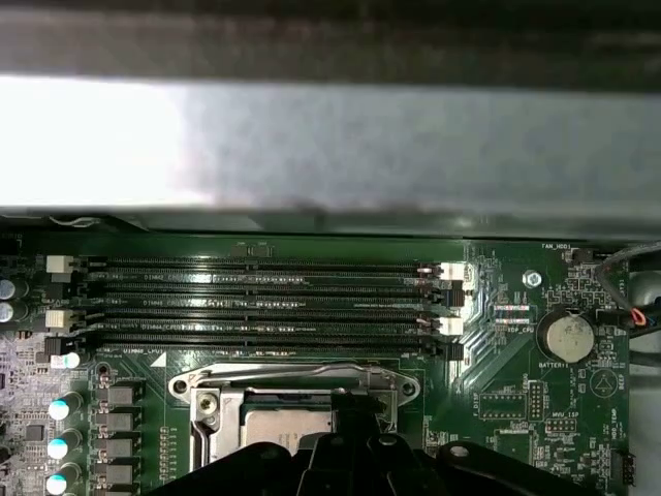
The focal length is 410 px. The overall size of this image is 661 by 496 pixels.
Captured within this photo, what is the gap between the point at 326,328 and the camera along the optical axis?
168 mm

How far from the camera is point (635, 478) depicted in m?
0.169

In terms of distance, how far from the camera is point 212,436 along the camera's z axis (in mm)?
161

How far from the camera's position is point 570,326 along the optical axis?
0.167 metres

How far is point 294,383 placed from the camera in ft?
0.546

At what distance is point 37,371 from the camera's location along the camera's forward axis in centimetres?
16.5

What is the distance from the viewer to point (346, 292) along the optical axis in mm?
168

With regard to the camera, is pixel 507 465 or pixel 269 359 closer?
pixel 507 465

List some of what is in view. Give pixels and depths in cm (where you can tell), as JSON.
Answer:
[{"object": "thin wire lever", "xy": [322, 368]}, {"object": "cpu", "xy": [284, 425], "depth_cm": 16.1}]

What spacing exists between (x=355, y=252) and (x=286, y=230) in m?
0.030

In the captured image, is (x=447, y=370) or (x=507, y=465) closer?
(x=507, y=465)

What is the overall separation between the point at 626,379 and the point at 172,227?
0.203 m

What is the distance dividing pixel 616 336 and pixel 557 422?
0.045m

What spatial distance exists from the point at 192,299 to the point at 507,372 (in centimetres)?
13.5

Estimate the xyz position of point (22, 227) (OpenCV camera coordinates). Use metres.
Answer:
(-0.126, -0.011, 0.165)

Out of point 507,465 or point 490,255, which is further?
point 490,255

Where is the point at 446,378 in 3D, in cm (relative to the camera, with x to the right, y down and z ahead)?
(4.9, 5.3, 17.1)

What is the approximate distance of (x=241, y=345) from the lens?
0.167m
